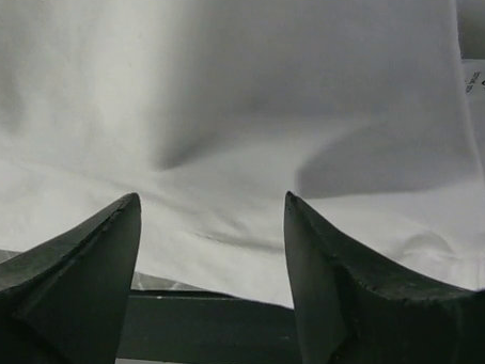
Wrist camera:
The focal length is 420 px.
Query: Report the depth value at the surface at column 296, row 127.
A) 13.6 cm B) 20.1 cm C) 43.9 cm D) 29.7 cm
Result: A)
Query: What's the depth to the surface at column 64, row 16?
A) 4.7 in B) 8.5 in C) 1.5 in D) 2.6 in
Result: A)
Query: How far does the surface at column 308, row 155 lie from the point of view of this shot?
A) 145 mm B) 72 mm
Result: A)
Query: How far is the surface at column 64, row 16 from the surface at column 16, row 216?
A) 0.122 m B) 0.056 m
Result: A)
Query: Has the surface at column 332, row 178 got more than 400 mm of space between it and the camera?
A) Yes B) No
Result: B)
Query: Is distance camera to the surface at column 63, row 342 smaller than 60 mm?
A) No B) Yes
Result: A)
